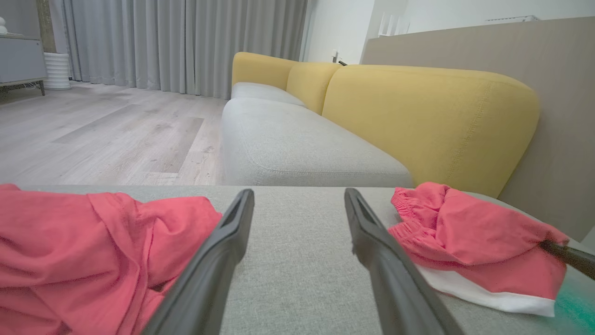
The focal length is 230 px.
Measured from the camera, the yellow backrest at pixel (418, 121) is 31 in away.
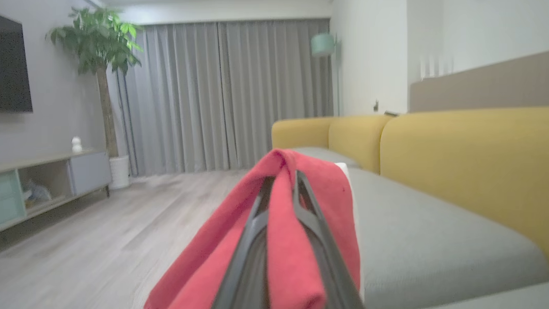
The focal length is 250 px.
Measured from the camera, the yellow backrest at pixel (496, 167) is 30 in away.
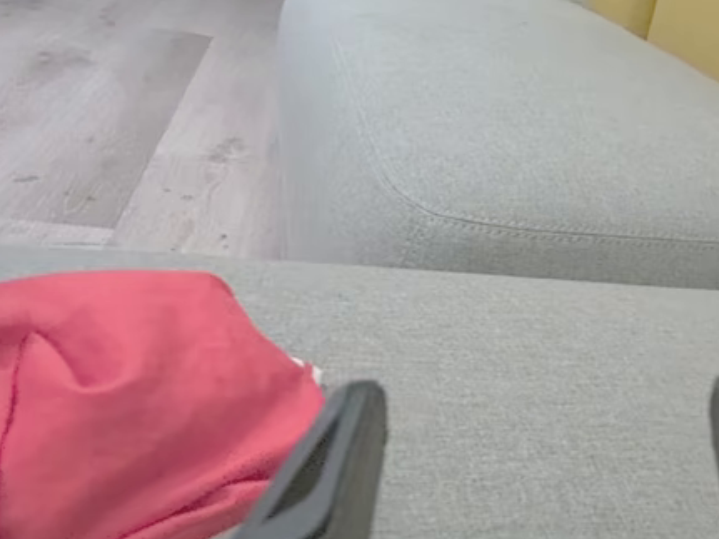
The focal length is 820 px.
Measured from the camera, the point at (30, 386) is 8 in away.
